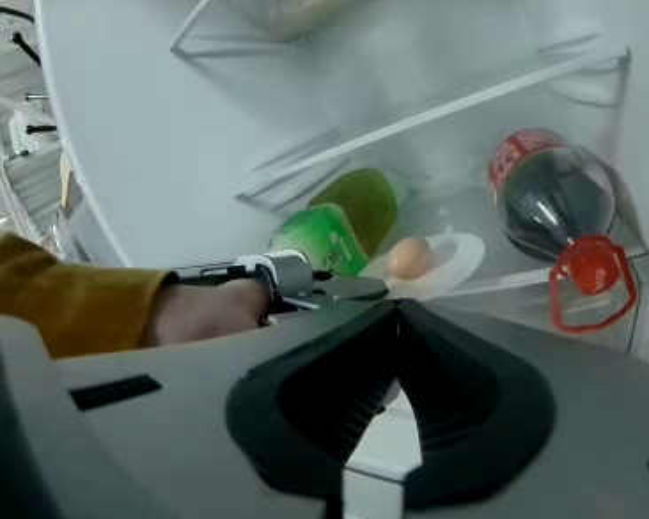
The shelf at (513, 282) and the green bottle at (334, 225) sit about 0.202m from each other.
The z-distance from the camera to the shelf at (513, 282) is 0.217m.
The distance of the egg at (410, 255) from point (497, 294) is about 0.096m.
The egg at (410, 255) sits 0.275m from the camera.
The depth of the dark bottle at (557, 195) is 0.152m.
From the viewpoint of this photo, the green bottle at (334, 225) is 0.317m away.
